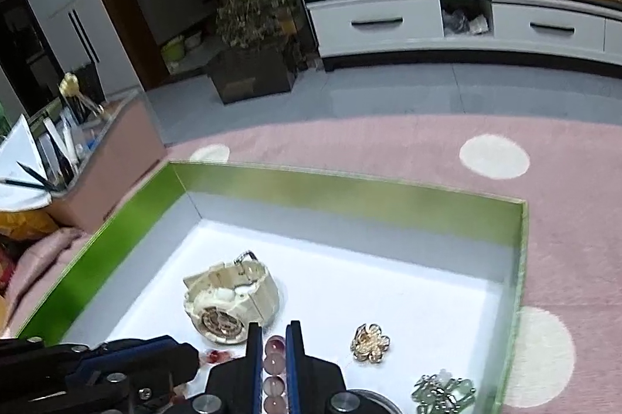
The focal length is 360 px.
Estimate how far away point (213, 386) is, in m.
0.089
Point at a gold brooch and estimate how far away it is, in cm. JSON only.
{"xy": [367, 345], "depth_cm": 20.0}
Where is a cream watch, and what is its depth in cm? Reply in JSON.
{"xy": [234, 295], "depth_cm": 22.0}
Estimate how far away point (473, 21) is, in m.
1.235
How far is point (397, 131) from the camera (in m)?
0.356
